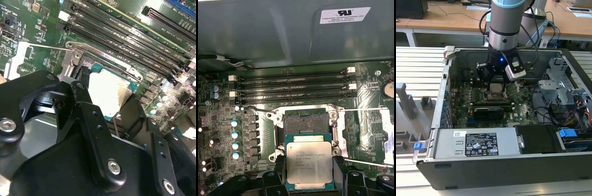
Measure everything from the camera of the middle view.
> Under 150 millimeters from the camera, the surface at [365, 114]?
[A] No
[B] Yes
A
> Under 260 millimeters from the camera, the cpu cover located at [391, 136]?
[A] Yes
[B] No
A
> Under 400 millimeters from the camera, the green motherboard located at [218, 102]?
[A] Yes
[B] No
A
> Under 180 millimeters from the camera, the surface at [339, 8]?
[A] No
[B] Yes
B
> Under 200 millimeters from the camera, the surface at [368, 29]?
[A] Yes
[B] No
A
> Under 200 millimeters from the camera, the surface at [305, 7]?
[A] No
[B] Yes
B
